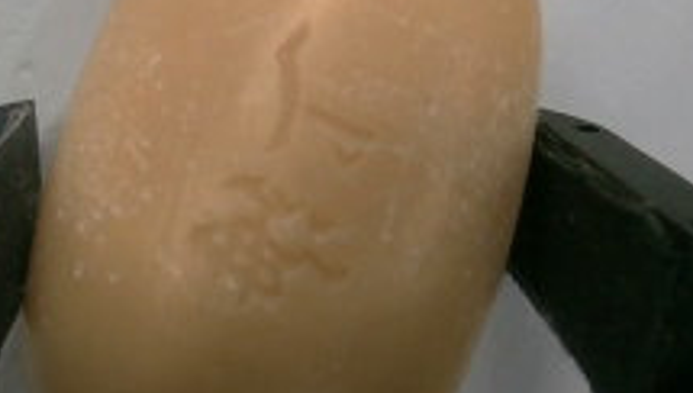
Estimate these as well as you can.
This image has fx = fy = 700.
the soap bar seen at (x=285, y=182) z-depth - 71 millimetres.
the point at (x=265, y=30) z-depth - 72 millimetres.
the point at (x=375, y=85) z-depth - 74 millimetres.
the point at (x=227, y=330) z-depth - 71 millimetres.
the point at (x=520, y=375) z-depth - 113 millimetres.
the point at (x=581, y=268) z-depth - 87 millimetres.
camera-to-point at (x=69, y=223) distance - 75 millimetres.
